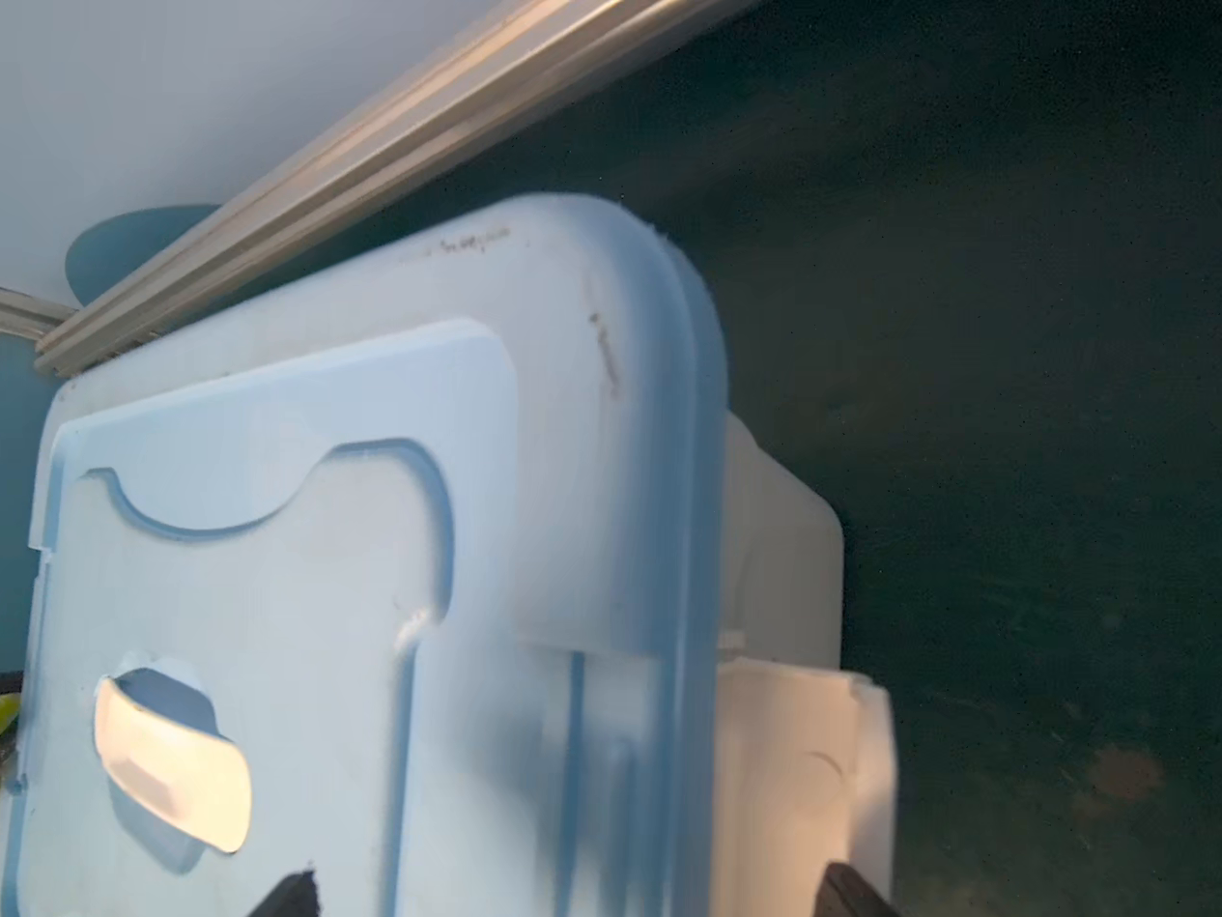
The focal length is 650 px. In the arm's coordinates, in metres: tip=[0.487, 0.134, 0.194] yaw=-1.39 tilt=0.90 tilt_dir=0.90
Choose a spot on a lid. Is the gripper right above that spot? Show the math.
Lid: at (377, 504)
Going straight down, the gripper lands at: (545, 901)
Gap right in the image: about -0.040 m
Gap up in the image: about 0.060 m
Image right, in the arm's axes = (cos(yaw), sin(yaw)) = (cos(-1.39), sin(-1.39)) = (0.180, -0.984)
Image up, in the arm's axes = (-sin(yaw), cos(yaw)) = (0.984, 0.180)
Move = gap right * image right + gap up * image up = -0.040 * (0.180, -0.984) + 0.060 * (0.984, 0.180) = (0.052, 0.050) m
Target = tip + move = (0.487, 0.134) + (0.052, 0.050) = (0.539, 0.184) m
Length of the move = sqrt(0.052^2 + 0.050^2) = 0.072 m
Lined up (within 0.02 m)? 0.072 >= 0.02, so no
